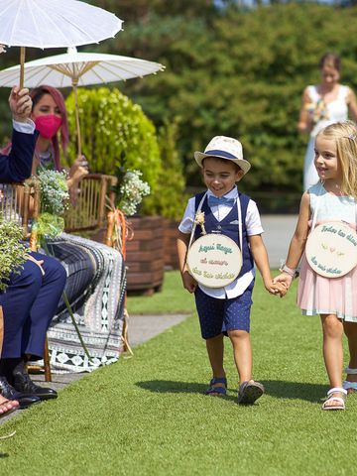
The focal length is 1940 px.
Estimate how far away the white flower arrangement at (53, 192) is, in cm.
1140.6
